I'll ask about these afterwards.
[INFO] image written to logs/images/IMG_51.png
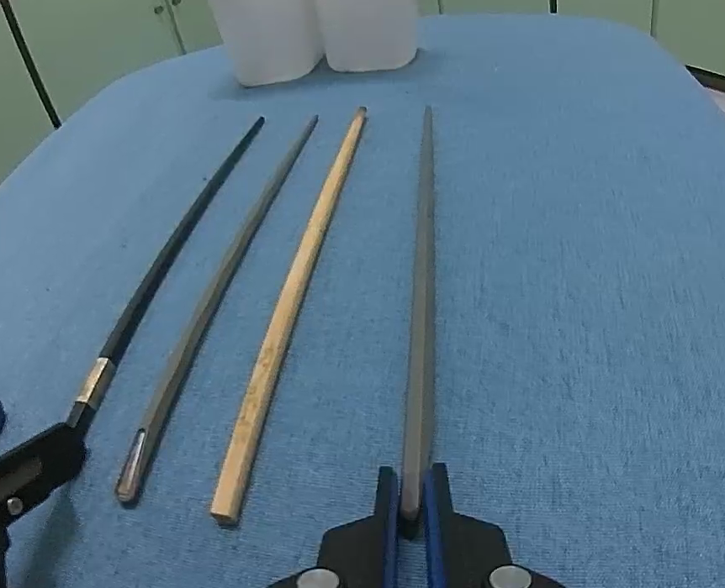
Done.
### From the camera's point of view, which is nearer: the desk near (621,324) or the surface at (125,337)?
the desk near (621,324)

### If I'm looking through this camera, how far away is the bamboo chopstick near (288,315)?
17.7 centimetres

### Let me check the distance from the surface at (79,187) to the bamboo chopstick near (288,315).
24.7 centimetres

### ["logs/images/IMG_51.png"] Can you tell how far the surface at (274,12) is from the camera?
32.9 centimetres

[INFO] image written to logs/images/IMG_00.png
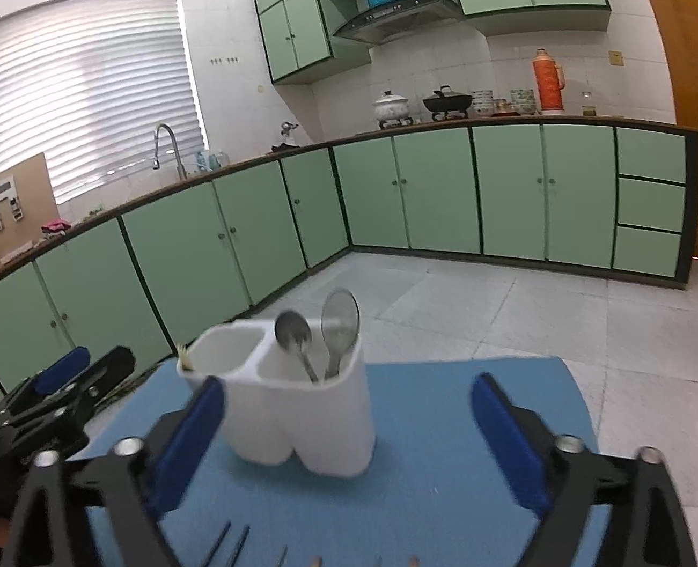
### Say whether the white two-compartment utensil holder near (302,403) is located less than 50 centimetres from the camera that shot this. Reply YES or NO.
YES

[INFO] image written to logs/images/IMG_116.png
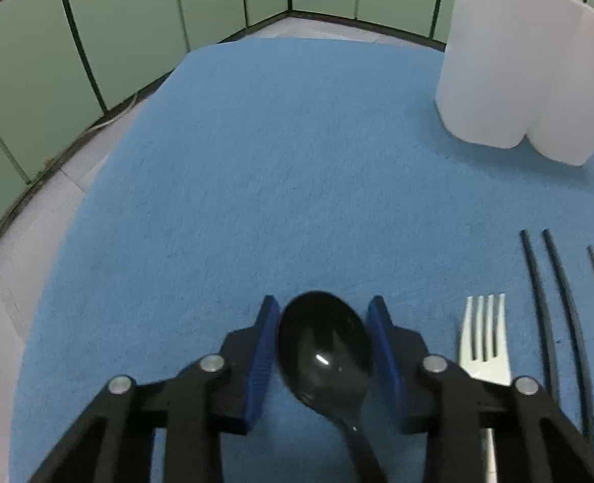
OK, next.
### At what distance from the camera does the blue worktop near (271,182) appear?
16.9 centimetres

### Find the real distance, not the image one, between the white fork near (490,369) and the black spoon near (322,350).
6.8 centimetres

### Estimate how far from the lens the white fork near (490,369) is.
9.8 centimetres

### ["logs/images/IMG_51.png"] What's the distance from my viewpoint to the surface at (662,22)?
134.2 centimetres

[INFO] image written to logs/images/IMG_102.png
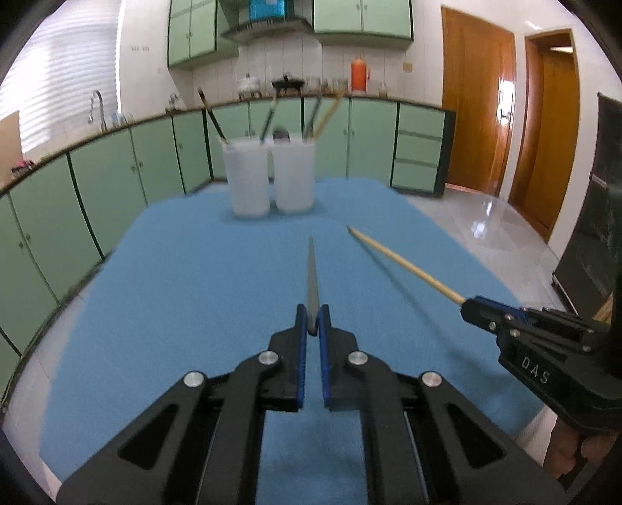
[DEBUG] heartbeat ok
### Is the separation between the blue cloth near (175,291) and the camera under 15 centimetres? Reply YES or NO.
NO

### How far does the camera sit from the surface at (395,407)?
5.4 centimetres

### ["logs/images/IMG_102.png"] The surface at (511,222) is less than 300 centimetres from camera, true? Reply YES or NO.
YES

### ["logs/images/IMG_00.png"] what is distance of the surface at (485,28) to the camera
133.5 centimetres

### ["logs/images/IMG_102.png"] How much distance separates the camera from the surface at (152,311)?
21.9 centimetres

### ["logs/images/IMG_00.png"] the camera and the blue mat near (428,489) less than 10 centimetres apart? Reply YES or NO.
NO

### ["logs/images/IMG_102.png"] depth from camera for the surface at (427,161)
164.3 centimetres

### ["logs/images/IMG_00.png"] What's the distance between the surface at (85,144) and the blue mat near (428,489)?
212.0 centimetres

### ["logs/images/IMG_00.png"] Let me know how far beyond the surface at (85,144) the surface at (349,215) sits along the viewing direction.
93.4 centimetres

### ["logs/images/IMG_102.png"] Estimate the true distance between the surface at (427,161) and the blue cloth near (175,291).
193.4 centimetres

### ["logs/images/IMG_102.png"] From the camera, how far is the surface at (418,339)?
19.6 centimetres

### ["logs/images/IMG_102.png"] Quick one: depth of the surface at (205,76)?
198.9 centimetres

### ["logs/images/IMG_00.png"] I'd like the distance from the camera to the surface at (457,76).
178.0 centimetres

